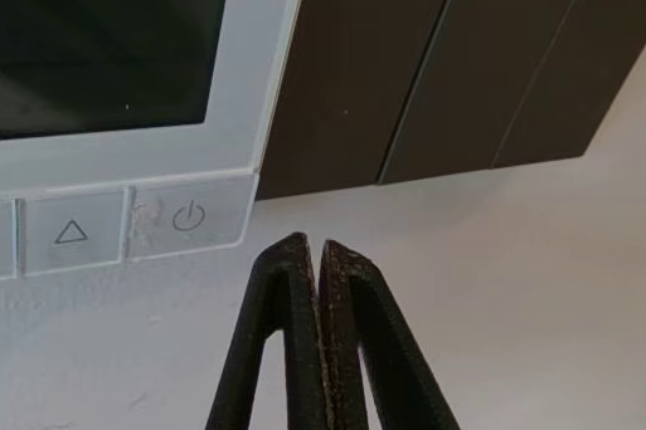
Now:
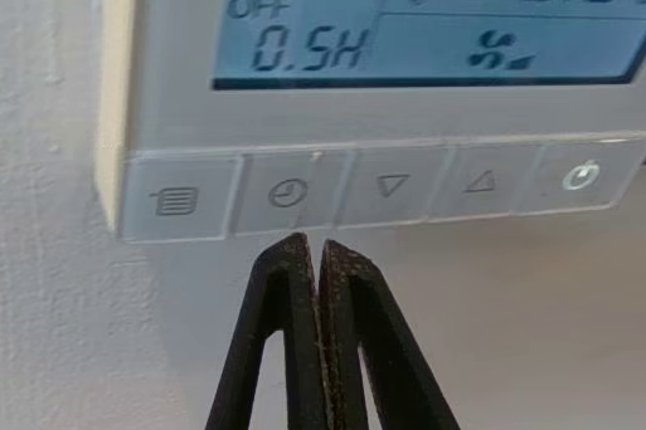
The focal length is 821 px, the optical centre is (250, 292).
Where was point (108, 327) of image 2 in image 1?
out of view
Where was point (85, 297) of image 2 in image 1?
out of view
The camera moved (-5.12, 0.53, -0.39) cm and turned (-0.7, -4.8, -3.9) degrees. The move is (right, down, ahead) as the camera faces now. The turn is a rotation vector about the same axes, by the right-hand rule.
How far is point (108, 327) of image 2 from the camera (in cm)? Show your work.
In image 1: out of view, so can't triangulate
Estimated depth ≈ 15.1 cm
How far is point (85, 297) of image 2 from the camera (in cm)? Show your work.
In image 1: out of view, so can't triangulate
Estimated depth ≈ 14.3 cm
